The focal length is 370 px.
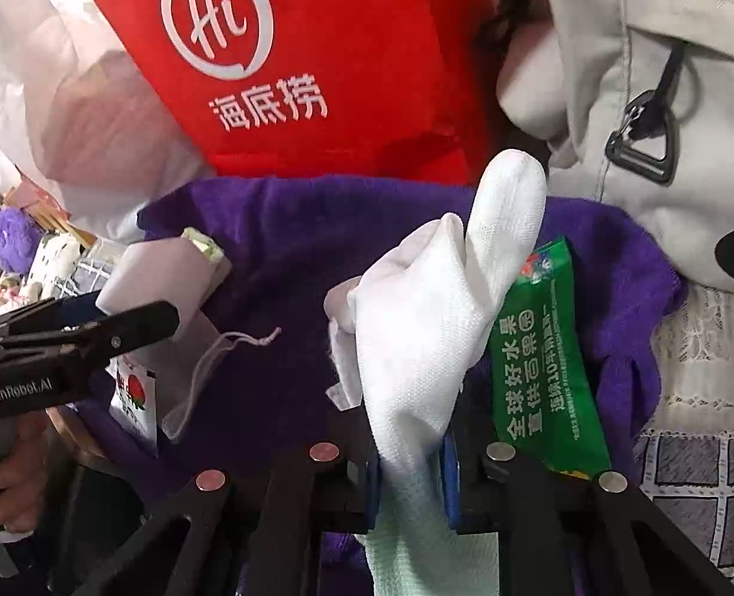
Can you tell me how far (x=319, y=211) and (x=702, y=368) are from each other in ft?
0.772

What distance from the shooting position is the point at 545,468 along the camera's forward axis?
68 mm

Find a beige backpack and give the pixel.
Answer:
(700, 90)

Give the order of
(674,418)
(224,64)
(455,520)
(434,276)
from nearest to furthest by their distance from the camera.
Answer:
(455,520) → (434,276) → (674,418) → (224,64)

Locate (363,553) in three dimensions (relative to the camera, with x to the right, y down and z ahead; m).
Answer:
(-0.005, 0.110, 0.131)

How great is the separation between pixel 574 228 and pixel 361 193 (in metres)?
0.118

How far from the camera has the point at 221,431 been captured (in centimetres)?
18.7

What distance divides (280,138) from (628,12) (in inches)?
7.93

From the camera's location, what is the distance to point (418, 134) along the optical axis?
17.4cm

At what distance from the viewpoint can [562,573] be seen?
41mm

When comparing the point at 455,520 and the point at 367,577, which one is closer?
the point at 455,520

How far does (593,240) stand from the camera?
141mm

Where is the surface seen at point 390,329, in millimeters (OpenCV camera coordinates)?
(6, 8, 96)

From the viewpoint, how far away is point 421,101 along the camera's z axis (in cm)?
15.6

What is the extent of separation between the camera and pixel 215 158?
0.877 ft

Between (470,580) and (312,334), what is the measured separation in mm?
145

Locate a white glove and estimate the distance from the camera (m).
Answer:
(432,334), 0.090 m

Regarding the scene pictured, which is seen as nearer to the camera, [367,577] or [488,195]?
[488,195]

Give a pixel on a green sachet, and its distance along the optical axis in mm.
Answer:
[545,358], 133 mm

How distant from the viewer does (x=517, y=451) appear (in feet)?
0.246
